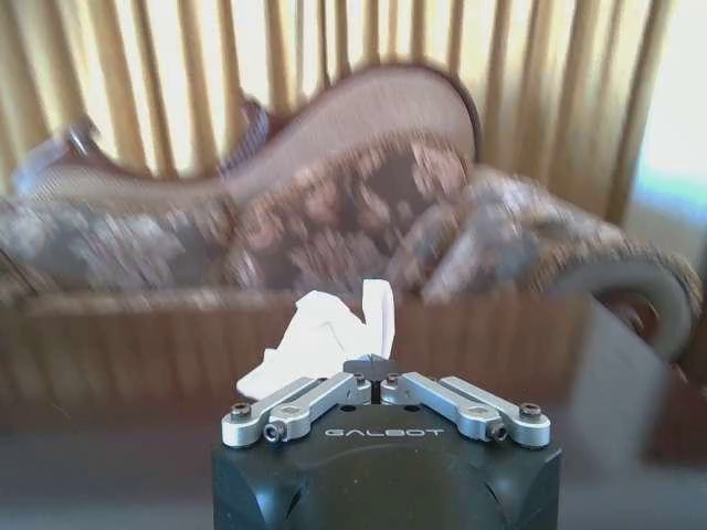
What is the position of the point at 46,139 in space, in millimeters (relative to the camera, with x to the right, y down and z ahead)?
(-1397, -593, 1976)

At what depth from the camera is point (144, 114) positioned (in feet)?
6.356

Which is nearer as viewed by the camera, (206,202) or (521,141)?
(206,202)

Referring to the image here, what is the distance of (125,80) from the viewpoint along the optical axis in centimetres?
188.8

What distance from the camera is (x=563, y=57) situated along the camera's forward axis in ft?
6.374

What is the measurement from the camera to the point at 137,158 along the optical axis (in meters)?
2.002

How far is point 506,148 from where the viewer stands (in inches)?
83.14

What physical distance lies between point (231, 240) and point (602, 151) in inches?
73.24

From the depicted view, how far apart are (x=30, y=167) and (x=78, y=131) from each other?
0.222m

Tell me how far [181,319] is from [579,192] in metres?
2.287

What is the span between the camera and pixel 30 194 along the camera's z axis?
57.15 inches

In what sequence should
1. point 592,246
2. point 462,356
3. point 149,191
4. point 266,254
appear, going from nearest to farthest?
point 462,356 → point 592,246 → point 266,254 → point 149,191

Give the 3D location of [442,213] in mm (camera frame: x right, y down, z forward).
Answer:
(247, -143, 1143)

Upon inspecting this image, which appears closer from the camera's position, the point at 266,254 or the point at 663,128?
the point at 266,254

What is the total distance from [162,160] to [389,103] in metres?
1.171

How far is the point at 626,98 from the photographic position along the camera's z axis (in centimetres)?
201.6

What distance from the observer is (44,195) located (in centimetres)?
140.0

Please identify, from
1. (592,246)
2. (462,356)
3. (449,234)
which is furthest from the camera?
(449,234)

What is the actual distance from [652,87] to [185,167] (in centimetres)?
220.5

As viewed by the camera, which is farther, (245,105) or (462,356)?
(245,105)

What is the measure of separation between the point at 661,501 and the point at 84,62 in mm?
2319

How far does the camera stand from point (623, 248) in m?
0.780

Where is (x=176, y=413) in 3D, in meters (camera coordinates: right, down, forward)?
(-0.114, 0.096, 0.284)
